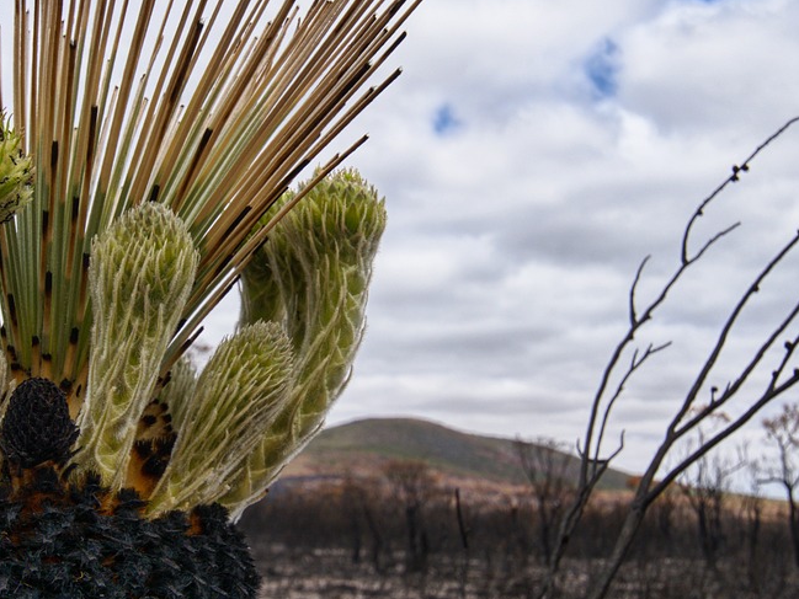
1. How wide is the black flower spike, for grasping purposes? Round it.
approximately 4 centimeters
